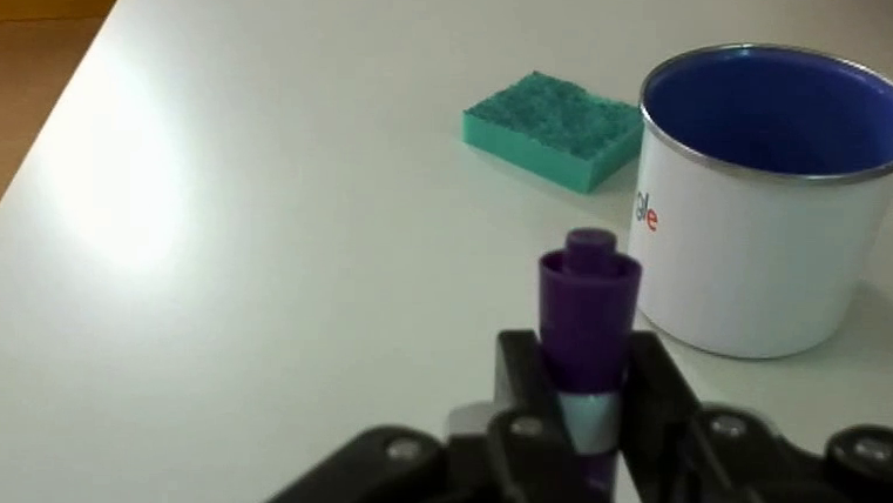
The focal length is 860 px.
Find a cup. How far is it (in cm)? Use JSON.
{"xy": [753, 246], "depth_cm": 30.9}
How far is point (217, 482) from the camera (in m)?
0.30
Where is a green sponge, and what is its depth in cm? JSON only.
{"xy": [552, 127], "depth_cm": 45.7}
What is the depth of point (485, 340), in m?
0.36
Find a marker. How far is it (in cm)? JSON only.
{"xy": [588, 310], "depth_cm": 15.4}
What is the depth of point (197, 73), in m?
0.56
